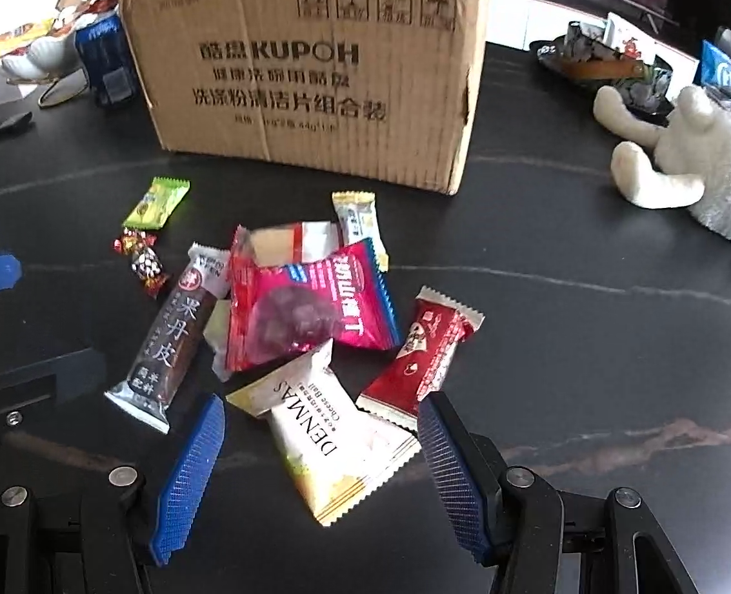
Would you say point (657, 283) or point (550, 431) is farther from the camera?
Answer: point (657, 283)
Would you say point (462, 433) or point (293, 69) is farther from the camera?
Answer: point (293, 69)
Would you say point (153, 55) or point (584, 381) is farther from the camera?
Answer: point (153, 55)
